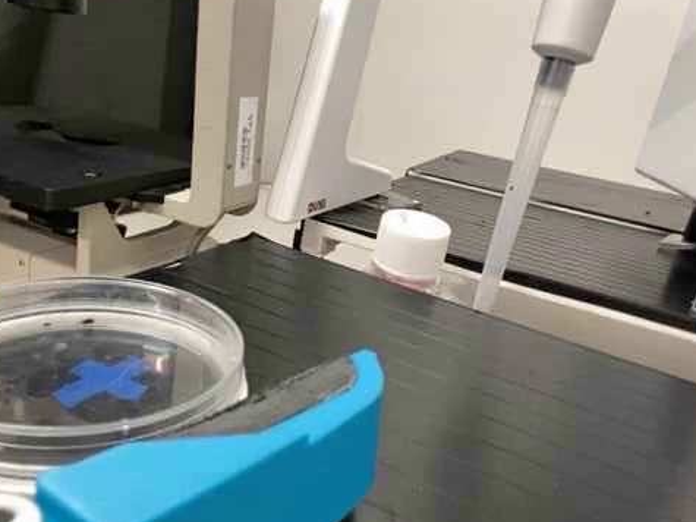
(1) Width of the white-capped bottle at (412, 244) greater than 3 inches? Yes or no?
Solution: No
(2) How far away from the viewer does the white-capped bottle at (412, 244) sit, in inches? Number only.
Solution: 14
